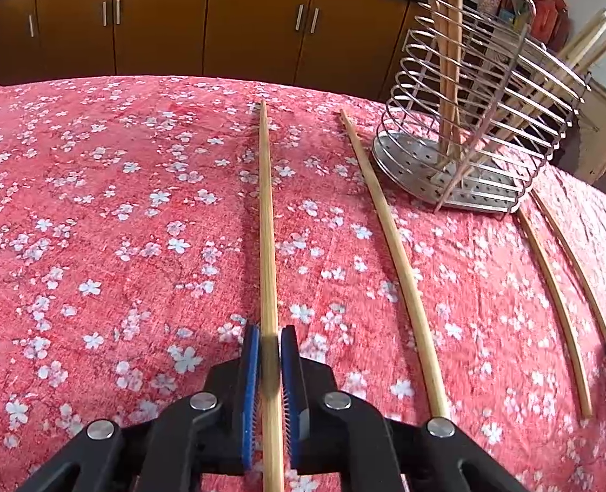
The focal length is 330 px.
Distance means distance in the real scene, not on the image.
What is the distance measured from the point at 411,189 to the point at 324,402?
16.6 centimetres

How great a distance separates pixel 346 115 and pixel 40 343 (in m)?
0.27

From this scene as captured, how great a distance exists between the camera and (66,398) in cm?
9.1

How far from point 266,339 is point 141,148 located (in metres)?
0.15

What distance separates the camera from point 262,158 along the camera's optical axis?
202 millimetres

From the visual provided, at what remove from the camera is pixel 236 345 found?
0.407ft

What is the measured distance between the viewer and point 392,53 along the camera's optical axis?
1165mm

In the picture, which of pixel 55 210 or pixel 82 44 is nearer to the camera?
pixel 55 210

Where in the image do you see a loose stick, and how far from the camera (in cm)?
(403, 269), 16.5 cm

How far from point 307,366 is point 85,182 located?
164 mm

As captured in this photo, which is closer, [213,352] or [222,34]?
[213,352]

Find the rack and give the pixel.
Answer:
[477,119]

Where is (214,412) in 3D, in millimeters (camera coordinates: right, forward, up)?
(-20, 69, -39)

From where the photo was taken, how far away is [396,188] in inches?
8.66

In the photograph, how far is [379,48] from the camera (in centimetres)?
115.0

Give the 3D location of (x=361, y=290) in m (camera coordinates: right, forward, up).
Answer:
(0.028, 0.156, -0.021)

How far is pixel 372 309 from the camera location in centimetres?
15.0

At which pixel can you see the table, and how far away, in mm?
(55, 254), 128 mm

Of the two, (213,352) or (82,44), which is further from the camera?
(82,44)

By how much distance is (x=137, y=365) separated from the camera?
10.8 cm
